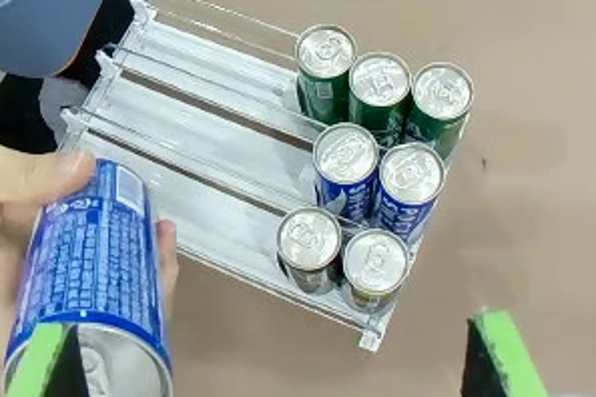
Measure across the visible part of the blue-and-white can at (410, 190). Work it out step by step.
Actual span ~ 4.7 cm
Edges: (379, 177), (434, 201)
Span in the image = sqrt((434 - 379)**2 + (201 - 177)**2) = 60 px
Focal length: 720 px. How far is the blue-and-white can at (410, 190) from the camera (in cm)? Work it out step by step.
Distance from the camera = focal length * actual span / span in the image = 720 * 4.7 / 60 = 56.4 cm
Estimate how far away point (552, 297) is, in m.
0.641
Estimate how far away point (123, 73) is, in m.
0.771
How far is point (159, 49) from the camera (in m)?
0.778
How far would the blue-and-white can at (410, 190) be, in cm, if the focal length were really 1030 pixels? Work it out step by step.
Distance from the camera = focal length * actual span / span in the image = 1030 * 4.7 / 60 = 80.7 cm
